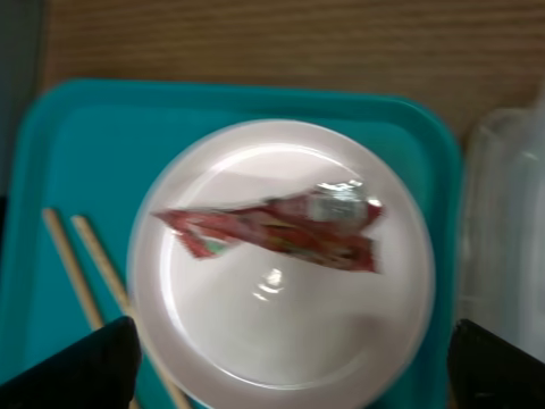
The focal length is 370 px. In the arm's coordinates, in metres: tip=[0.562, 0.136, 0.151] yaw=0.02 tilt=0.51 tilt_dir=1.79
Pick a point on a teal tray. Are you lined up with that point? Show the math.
Teal tray: pixel (107, 130)
Spot straight below the gripper: (318, 272)
Gap right in the picture ~ -0.155 m
Gap up in the picture ~ 0.100 m
Picture right, in the arm's axes = (cos(yaw), sin(yaw)) = (cos(0.02), sin(0.02)) = (1.000, 0.020)
Picture up, in the arm's axes = (-sin(yaw), cos(yaw)) = (-0.020, 1.000)
Move = gap right * picture right + gap up * picture up = -0.155 * (1.000, 0.020) + 0.100 * (-0.020, 1.000) = (-0.157, 0.097) m
Target = tip + move = (0.562, 0.136) + (-0.157, 0.097) = (0.405, 0.233) m
Length of the move = sqrt((-0.157)**2 + 0.097**2) = 0.185 m
Lined up (within 0.02 m)? 0.185 >= 0.02, so no
